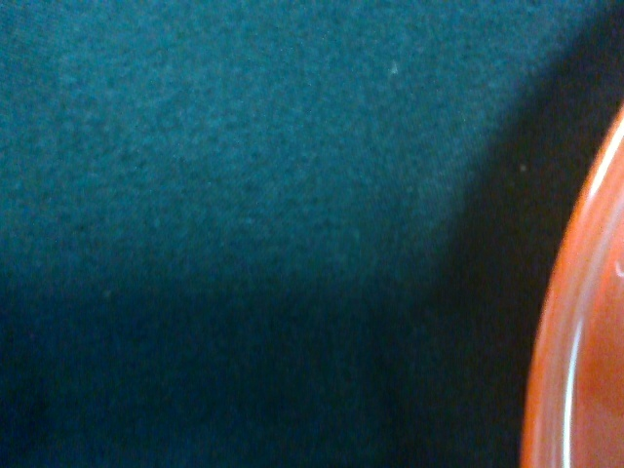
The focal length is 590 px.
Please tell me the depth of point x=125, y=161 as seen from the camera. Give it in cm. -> 9.1 cm.
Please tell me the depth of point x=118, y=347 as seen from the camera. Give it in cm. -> 9.1 cm.
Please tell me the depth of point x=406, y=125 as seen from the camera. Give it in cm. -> 9.1 cm.
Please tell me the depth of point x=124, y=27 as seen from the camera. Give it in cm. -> 9.1 cm.
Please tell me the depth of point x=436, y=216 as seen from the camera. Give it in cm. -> 9.1 cm.
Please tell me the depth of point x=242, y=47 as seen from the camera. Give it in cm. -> 9.1 cm.
